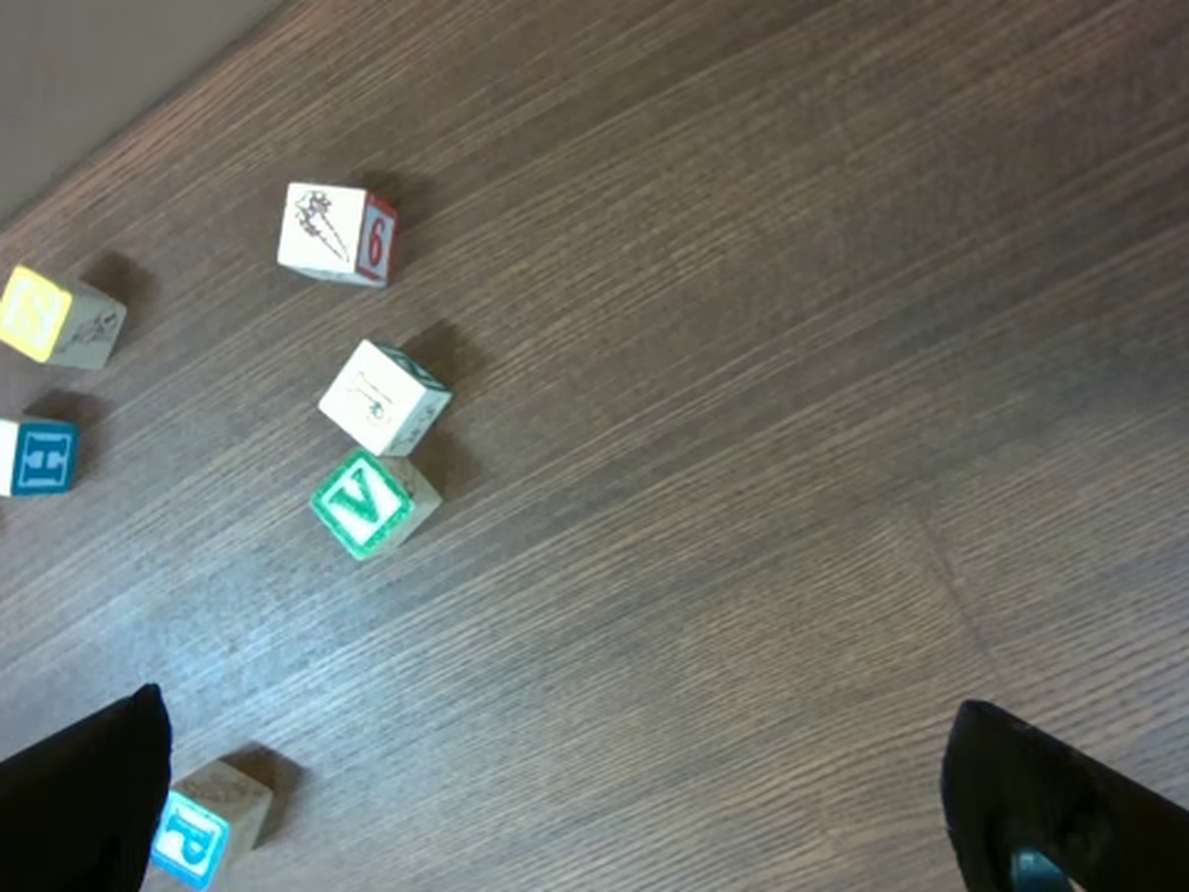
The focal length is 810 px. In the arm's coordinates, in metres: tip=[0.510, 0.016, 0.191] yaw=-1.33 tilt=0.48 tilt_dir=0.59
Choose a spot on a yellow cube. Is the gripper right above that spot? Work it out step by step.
Yellow cube: pixel (58, 315)
Going straight down, the gripper lands at: (658, 553)
Error right in the picture: about -0.225 m
Error up in the picture: about 0.088 m
Picture right, in the arm's axes = (cos(yaw), sin(yaw)) = (cos(-1.33), sin(-1.33)) = (0.238, -0.971)
Picture up, in the arm's axes = (-sin(yaw), cos(yaw)) = (0.971, 0.238)
Move = error right * picture right + error up * picture up = -0.225 * (0.238, -0.971) + 0.088 * (0.971, 0.238) = (0.032, 0.239) m
New position = tip + move = (0.510, 0.016) + (0.032, 0.239) = (0.542, 0.255) m
Distance to move = sqrt(0.032^2 + 0.239^2) = 0.241 m
Lined up (within 0.02 m)? 0.241 >= 0.02, so no
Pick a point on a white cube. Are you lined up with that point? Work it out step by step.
White cube: pixel (385, 397)
Going straight down, the gripper lands at: (658, 553)
Error right in the picture: about -0.093 m
Error up in the picture: about 0.055 m
Picture right, in the arm's axes = (cos(yaw), sin(yaw)) = (cos(-1.33), sin(-1.33)) = (0.238, -0.971)
Picture up, in the arm's axes = (-sin(yaw), cos(yaw)) = (0.971, 0.238)
Move = error right * picture right + error up * picture up = -0.093 * (0.238, -0.971) + 0.055 * (0.971, 0.238) = (0.031, 0.103) m
New position = tip + move = (0.510, 0.016) + (0.031, 0.103) = (0.541, 0.119) m
Distance to move = sqrt(0.031^2 + 0.103^2) = 0.108 m
Lined up (within 0.02 m)? 0.108 >= 0.02, so no
